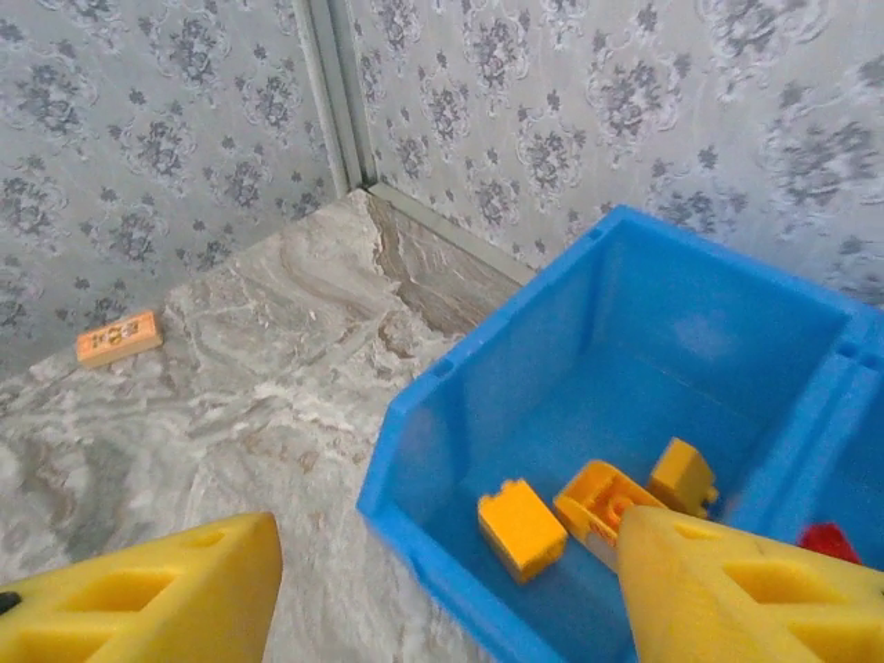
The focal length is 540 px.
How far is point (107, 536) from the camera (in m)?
0.335
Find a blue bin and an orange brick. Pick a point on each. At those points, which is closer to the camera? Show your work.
Blue bin: pixel (652, 337), depth: about 37.6 cm
Orange brick: pixel (133, 334), depth: about 43.2 cm
Compare the depths: 37.6 < 43.2
Closer: blue bin
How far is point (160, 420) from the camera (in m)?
0.392
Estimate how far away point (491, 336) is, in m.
0.279
